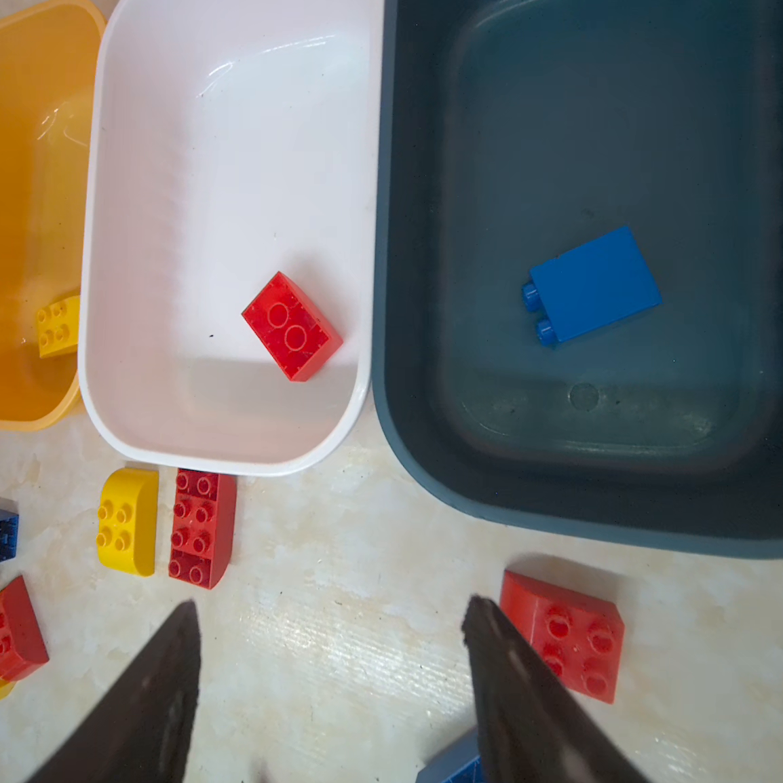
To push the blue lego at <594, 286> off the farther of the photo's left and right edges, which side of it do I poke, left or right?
right
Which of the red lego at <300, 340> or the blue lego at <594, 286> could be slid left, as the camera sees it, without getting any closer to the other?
the red lego
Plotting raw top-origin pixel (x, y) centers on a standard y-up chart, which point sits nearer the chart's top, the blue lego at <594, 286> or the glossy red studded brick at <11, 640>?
the glossy red studded brick
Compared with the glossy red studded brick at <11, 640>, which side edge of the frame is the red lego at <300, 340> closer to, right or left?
right
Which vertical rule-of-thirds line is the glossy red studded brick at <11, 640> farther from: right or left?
right
